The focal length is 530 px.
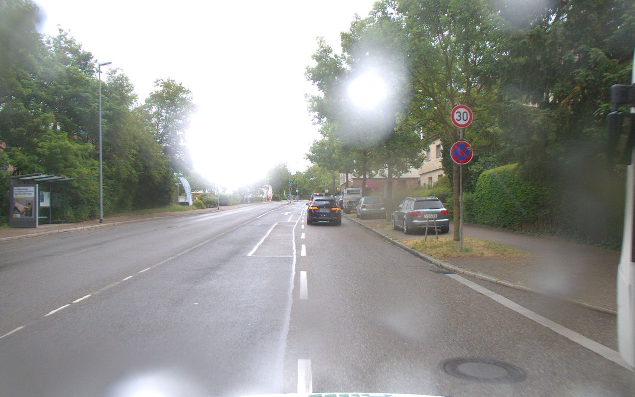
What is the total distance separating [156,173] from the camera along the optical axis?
46719 millimetres

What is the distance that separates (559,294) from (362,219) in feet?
83.0

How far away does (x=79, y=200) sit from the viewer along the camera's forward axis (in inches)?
1433

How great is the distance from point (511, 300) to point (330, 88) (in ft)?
67.7

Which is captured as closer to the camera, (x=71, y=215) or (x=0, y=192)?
(x=0, y=192)

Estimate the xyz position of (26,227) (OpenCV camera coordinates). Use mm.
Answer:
(-16540, 1684, 29820)

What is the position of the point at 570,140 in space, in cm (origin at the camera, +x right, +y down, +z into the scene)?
(627, -132, 1350)

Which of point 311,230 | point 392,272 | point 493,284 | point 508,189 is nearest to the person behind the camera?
point 493,284

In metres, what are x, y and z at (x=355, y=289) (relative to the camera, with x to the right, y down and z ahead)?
(0.56, 1.52, 8.99)

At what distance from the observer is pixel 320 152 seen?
2061 inches

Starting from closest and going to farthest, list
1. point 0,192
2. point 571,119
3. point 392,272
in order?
point 392,272, point 571,119, point 0,192

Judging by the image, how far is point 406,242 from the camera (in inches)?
686

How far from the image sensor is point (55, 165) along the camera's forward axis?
34.7 meters

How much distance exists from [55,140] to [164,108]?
19.8 meters

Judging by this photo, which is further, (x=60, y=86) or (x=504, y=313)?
(x=60, y=86)

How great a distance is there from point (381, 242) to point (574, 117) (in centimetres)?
742

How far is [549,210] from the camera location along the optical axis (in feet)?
44.8

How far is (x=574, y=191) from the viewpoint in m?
13.4

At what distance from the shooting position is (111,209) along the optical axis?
144ft

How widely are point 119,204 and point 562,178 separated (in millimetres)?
41368

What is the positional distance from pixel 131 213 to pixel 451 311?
44.4 meters

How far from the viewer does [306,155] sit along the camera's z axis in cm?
5431

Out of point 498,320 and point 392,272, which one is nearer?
point 498,320
